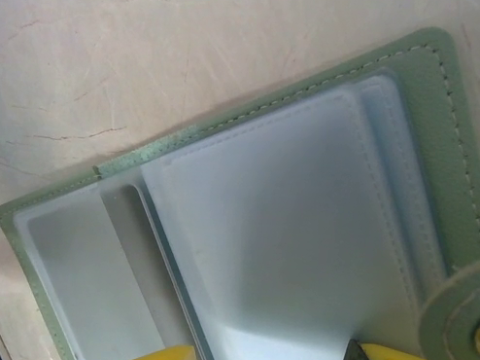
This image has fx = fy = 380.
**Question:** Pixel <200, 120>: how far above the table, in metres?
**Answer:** about 0.000 m

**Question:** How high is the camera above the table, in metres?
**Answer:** about 0.083 m

